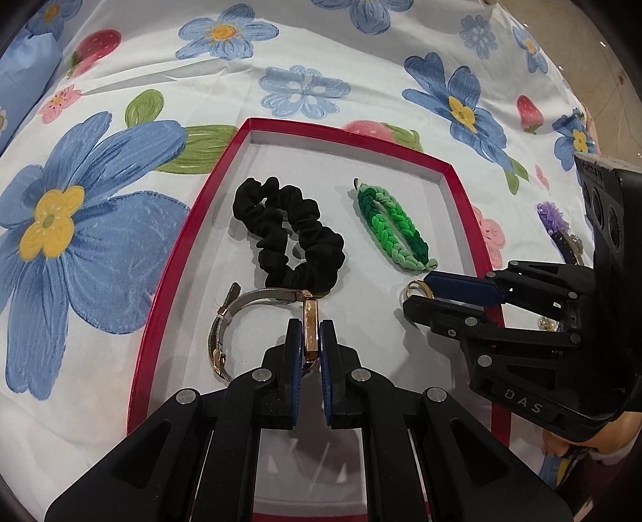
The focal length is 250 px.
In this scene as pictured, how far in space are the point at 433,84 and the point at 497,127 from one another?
7.33 inches

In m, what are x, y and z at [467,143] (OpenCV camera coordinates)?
(0.247, -0.189, 0.295)

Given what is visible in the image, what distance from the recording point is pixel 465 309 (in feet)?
0.382

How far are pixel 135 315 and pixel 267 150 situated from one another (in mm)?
173

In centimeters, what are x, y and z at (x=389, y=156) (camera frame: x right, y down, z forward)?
(7.9, -10.7, 22.0)

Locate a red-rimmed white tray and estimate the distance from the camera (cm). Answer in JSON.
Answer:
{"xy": [193, 225], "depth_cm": 13.9}

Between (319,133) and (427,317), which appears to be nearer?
(427,317)

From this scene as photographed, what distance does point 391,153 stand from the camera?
0.717ft

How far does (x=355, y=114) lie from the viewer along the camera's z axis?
249 mm

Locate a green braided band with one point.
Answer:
(395, 225)

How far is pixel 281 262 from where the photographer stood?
140mm

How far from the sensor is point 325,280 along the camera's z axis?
14.8 centimetres

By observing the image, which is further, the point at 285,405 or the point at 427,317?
the point at 427,317

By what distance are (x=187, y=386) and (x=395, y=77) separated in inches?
18.28

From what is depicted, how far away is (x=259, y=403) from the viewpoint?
0.066 metres

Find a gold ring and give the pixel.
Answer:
(419, 289)

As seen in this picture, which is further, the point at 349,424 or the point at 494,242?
the point at 494,242

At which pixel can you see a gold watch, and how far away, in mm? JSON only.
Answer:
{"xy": [311, 321], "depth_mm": 117}

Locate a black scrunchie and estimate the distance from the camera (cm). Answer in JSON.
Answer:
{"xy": [293, 233], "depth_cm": 16.2}

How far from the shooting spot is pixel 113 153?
156mm

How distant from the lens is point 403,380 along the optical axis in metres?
0.130

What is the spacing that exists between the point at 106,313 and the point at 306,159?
0.648 feet
